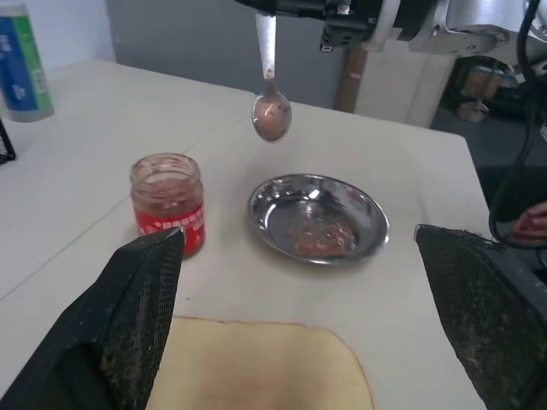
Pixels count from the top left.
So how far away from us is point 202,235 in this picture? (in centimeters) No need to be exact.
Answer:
about 29 cm
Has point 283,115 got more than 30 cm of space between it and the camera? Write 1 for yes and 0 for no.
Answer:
0
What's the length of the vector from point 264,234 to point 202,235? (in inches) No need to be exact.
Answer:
about 2 in
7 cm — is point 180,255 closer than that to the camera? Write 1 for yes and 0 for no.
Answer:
0
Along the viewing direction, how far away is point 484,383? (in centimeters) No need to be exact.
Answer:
about 7 cm
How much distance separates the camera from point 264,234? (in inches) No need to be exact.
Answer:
about 12 in
